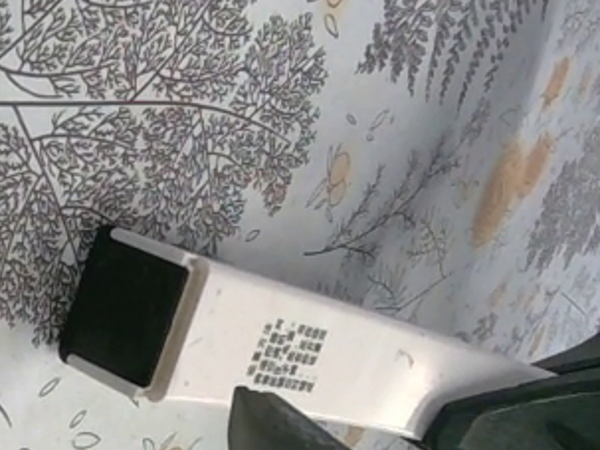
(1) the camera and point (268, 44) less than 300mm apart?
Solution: yep
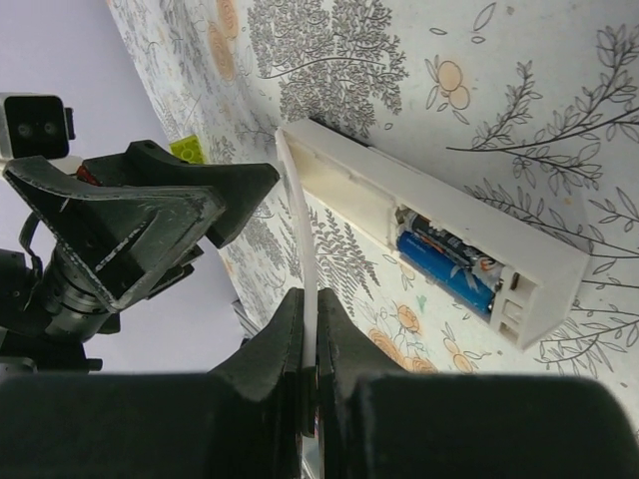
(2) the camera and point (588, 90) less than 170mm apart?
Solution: yep
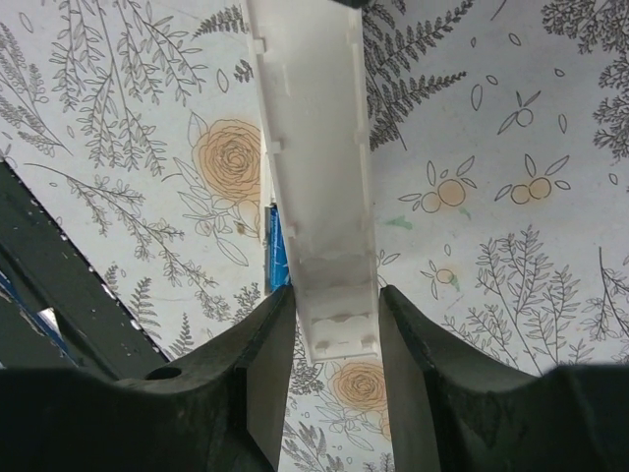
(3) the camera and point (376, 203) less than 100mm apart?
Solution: nope
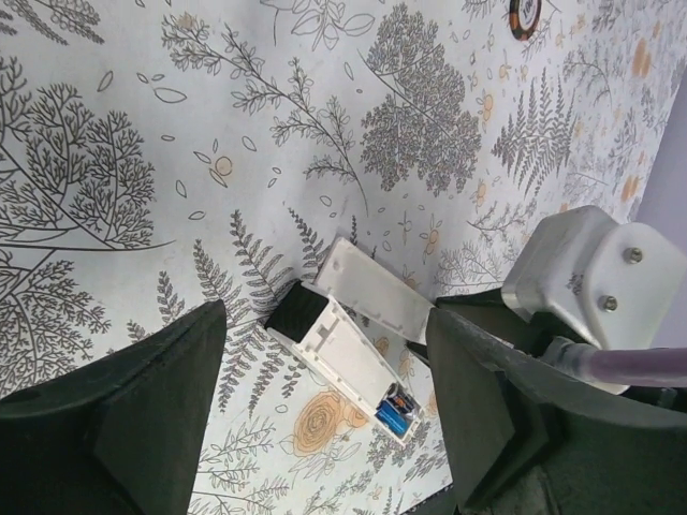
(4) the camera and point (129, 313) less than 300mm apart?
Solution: yep
